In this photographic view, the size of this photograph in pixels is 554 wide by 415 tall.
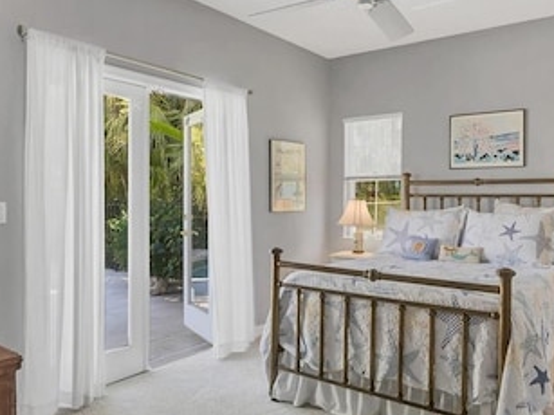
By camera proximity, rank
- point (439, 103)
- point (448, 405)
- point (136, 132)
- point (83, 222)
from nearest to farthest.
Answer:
1. point (448, 405)
2. point (83, 222)
3. point (136, 132)
4. point (439, 103)

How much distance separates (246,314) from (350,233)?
64.0 inches

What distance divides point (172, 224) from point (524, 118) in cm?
401

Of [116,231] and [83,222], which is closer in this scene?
[83,222]

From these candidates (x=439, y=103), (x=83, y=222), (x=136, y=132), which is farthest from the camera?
(x=439, y=103)

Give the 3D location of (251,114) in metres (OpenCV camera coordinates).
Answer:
(-0.22, -0.85, 4.68)

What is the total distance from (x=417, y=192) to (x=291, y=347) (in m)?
2.45

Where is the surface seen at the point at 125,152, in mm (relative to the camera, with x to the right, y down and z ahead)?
(-1113, -413, 3907)

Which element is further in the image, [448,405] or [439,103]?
[439,103]

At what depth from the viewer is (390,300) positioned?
8.98ft

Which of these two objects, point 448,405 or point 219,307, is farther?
point 219,307

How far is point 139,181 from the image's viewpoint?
3.86m

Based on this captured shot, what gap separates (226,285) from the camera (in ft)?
14.1

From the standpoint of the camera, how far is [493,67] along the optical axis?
4.53 meters

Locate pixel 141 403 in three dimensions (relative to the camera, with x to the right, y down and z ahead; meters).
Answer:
(-0.84, 1.23, 3.33)

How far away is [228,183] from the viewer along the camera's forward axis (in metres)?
4.33

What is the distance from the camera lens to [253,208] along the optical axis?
4.73 m

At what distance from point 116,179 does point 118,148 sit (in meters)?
0.23

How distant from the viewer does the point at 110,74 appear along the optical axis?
11.9 feet

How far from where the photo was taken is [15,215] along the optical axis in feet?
10.0

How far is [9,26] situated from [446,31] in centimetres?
354

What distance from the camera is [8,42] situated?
299 centimetres

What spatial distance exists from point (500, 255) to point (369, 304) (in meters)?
1.42
